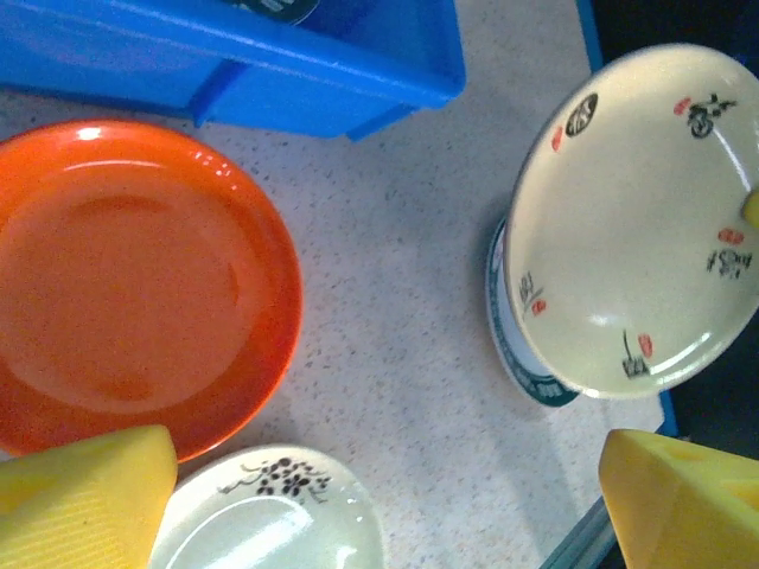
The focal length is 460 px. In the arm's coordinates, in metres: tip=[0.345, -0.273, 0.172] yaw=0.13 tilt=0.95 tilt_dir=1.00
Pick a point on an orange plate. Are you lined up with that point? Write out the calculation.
Orange plate: pixel (151, 295)
Going straight down, the gripper lands at: (158, 410)
Offset right in the picture ≈ -0.007 m
Offset up in the picture ≈ 0.051 m
Picture right, in the arm's axes = (cos(yaw), sin(yaw)) = (cos(0.13), sin(0.13)) = (0.992, 0.130)
Picture up, in the arm's axes = (-sin(yaw), cos(yaw)) = (-0.130, 0.992)
Move = offset right · picture right + offset up · picture up = -0.007 · (0.992, 0.130) + 0.051 · (-0.130, 0.992) = (-0.014, 0.050) m
Goal = tip + move = (0.345, -0.273) + (-0.014, 0.050) = (0.331, -0.223) m
Length of the move = √((-0.014)² + 0.050²) = 0.052 m
Lined up (within 0.02 m)? 0.052 ≥ 0.02, so no
